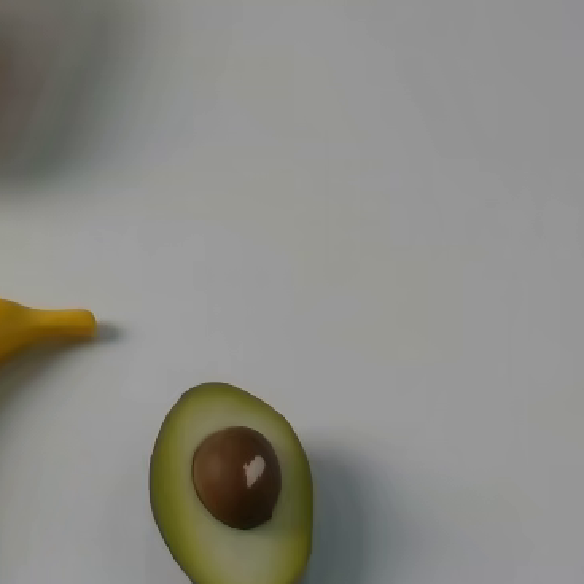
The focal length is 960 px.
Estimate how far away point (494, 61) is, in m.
0.585
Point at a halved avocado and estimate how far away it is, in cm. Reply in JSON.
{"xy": [233, 498], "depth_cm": 35.3}
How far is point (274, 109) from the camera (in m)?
0.558
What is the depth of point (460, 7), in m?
0.621
